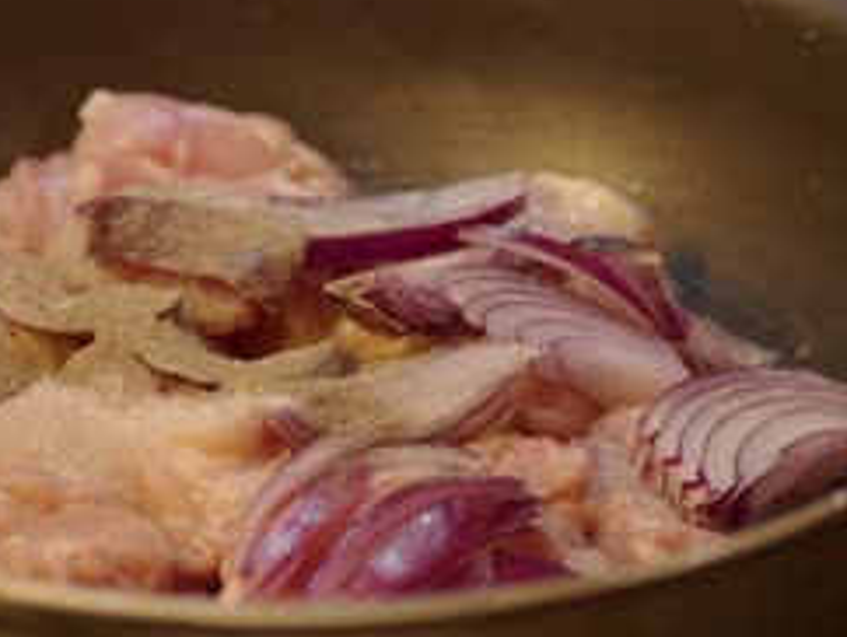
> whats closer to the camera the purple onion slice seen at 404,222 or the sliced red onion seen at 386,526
sliced red onion
